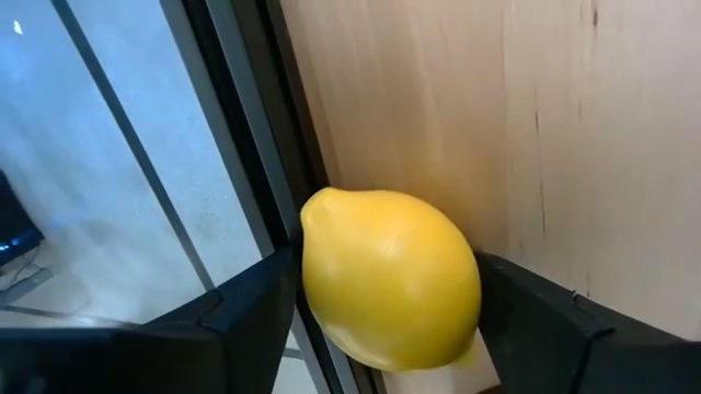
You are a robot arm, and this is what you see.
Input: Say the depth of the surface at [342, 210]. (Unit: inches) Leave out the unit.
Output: 4
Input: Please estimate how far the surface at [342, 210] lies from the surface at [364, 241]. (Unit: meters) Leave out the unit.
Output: 0.01
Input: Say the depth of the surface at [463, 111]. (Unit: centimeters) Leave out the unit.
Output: 9
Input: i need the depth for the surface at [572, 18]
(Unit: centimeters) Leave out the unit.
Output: 7
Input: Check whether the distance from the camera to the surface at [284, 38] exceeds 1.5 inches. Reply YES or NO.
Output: YES
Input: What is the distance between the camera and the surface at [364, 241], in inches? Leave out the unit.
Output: 3
